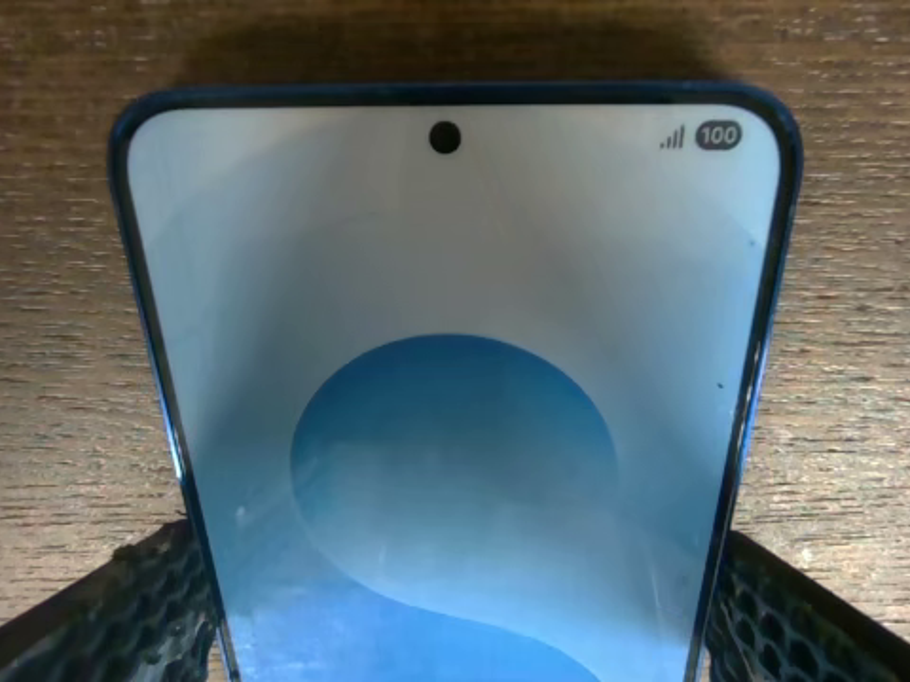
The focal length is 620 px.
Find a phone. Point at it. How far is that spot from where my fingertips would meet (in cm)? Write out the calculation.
Where the fingertips would meet: pixel (464, 559), depth ≈ 9.5 cm
Phone: pixel (455, 268), depth ≈ 6.9 cm
Ahead = object depth − fingertip depth = 6.9 − 9.5 = -2.6 cm
Right of the fingertips ≈ -0.1 cm
Down from the fingertips ≈ -4.2 cm
Total distance = √(ahead² + right² + down²) = √((-2.6)² + (-0.1)² + (-4.2)²) = 4.9 cm
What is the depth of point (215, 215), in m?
0.068
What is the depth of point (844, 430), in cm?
9.0
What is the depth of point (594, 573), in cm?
8.7
